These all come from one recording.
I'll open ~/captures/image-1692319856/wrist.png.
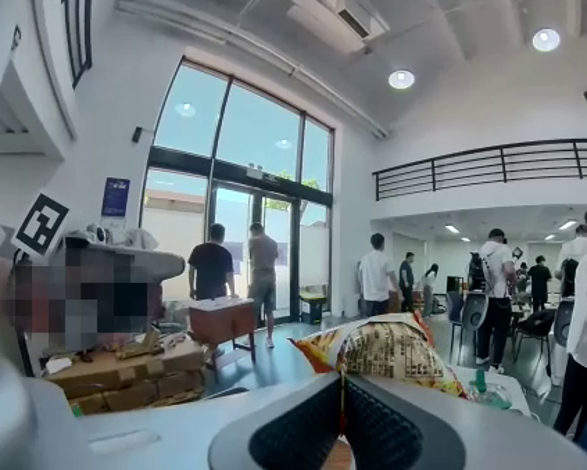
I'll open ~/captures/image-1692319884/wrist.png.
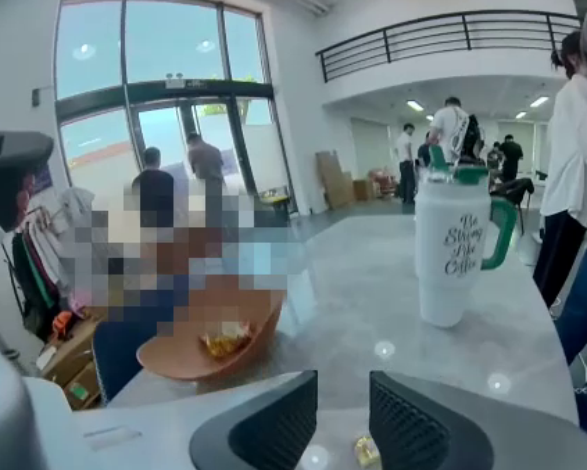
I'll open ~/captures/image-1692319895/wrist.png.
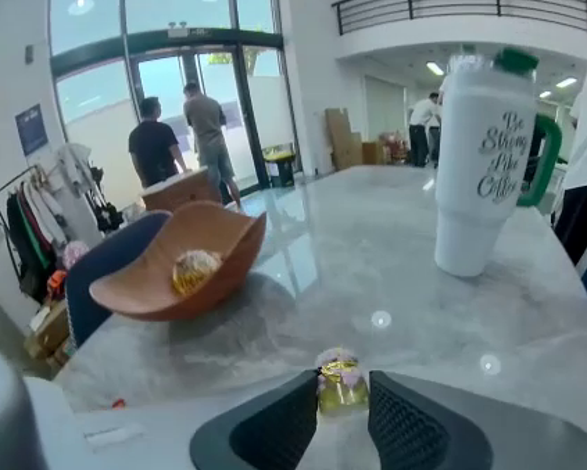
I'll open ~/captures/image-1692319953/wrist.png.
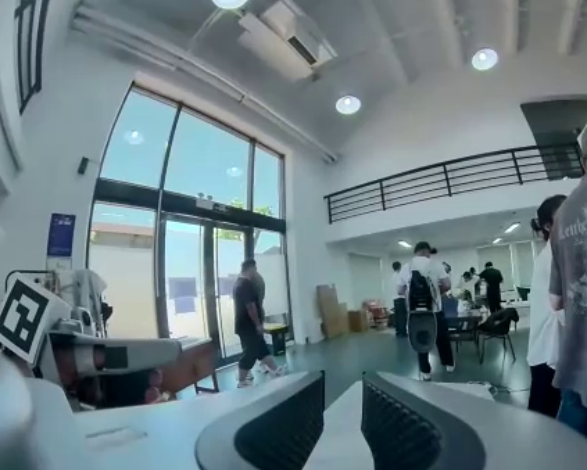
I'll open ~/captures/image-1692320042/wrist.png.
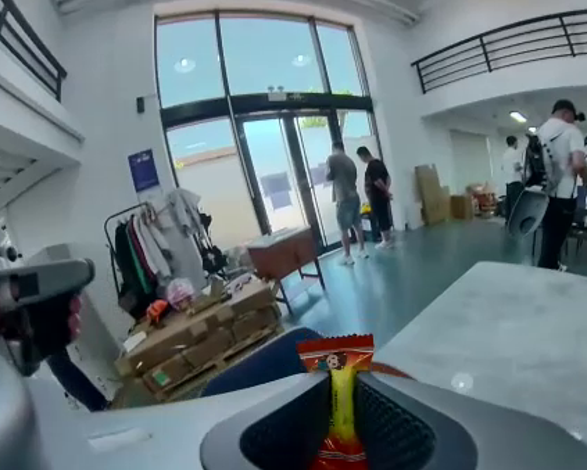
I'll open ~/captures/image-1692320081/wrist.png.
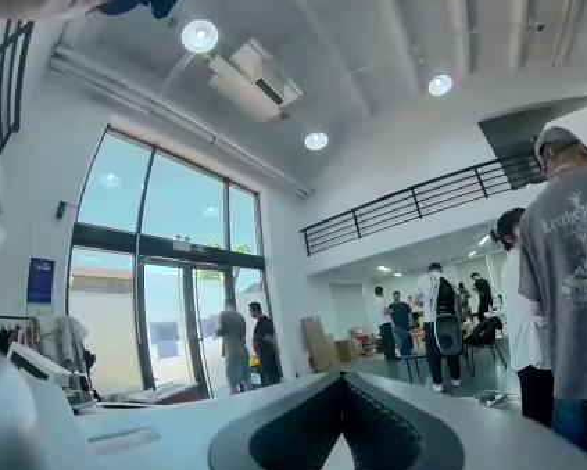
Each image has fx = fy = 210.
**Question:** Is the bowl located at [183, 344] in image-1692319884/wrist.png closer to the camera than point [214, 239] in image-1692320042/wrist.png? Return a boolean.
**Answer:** true

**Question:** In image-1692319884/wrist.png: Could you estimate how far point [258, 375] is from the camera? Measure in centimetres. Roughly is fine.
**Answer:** 28 centimeters

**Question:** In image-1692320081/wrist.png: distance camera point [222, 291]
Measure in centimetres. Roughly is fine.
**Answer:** 382 centimeters

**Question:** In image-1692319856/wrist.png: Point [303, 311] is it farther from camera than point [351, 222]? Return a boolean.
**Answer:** false

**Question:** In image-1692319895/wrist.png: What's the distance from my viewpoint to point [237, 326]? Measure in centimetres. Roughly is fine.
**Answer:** 23 centimeters

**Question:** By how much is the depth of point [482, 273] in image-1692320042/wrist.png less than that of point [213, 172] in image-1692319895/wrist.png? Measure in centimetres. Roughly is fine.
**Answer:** 188 centimeters

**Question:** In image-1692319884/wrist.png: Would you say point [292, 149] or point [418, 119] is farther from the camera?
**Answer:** point [418, 119]

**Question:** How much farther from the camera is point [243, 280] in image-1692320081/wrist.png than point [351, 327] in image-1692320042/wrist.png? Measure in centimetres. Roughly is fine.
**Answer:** 272 centimeters

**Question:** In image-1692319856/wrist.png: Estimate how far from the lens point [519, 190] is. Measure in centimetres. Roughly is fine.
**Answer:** 241 centimeters

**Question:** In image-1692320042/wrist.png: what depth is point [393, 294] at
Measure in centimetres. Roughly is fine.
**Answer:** 185 centimeters

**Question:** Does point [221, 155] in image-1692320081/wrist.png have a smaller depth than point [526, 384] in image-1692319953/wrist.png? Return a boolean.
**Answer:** false

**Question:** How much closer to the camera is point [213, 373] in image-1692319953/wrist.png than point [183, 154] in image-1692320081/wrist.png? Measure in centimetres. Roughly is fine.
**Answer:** 200 centimeters

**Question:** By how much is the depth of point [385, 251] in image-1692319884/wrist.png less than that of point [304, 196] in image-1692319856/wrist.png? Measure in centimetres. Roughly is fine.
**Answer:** 372 centimeters

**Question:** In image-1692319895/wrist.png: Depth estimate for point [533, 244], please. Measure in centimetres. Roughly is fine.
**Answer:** 21 centimeters

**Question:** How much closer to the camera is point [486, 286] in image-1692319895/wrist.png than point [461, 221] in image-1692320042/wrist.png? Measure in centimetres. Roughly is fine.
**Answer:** 341 centimeters

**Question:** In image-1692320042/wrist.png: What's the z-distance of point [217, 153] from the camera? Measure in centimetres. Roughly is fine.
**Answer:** 297 centimeters

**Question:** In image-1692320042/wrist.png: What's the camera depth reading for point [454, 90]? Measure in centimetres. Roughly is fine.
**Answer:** 294 centimeters

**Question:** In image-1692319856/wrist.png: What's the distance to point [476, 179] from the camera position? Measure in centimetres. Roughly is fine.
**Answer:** 318 centimeters

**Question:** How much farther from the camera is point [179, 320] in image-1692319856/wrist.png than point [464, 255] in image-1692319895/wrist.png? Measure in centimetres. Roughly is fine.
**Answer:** 286 centimeters

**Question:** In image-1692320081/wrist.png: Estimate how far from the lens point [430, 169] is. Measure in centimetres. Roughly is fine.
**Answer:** 405 centimeters

